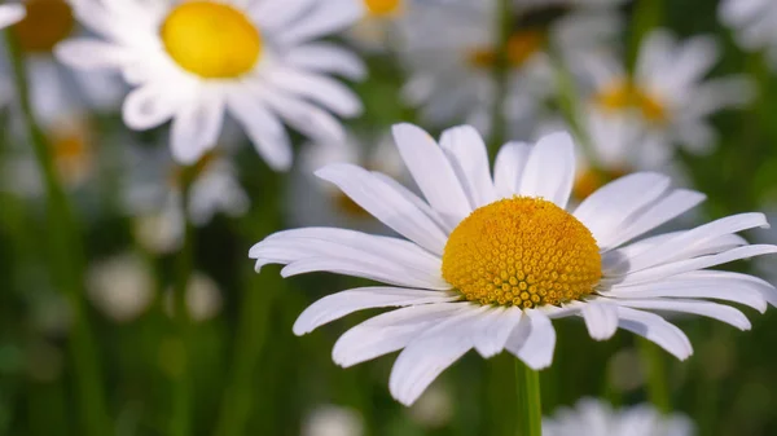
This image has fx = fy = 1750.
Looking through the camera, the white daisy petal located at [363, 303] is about 7 inches away.
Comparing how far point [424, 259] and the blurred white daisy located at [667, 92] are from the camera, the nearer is point [424, 259].
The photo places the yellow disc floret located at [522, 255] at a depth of 8 inches.
